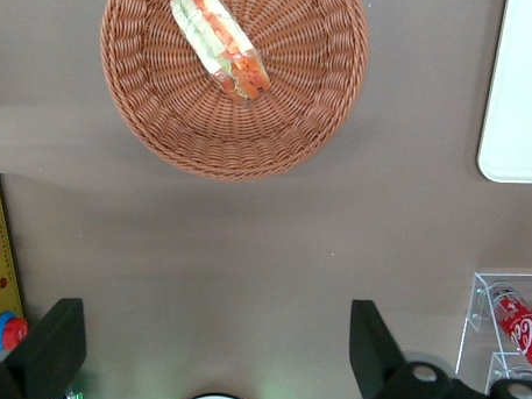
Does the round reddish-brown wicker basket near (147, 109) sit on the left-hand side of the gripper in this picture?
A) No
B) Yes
B)
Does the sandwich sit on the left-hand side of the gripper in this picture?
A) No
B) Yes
B)
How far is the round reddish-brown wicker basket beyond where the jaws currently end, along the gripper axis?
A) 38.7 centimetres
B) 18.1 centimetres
A)
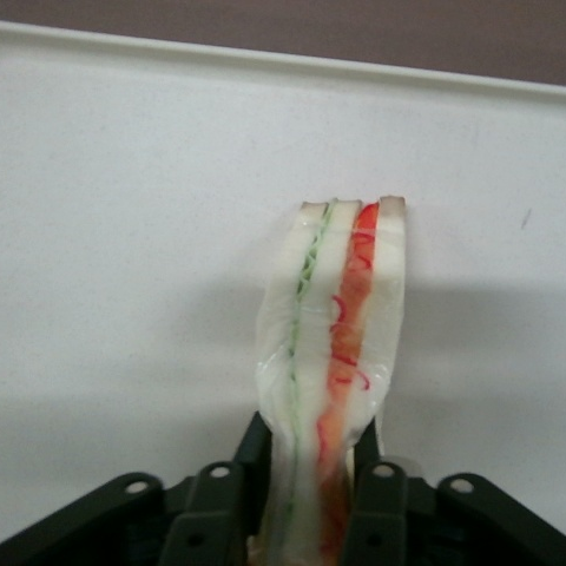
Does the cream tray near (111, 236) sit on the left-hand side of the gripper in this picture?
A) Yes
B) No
A)
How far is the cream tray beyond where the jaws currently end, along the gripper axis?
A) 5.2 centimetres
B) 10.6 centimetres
A)
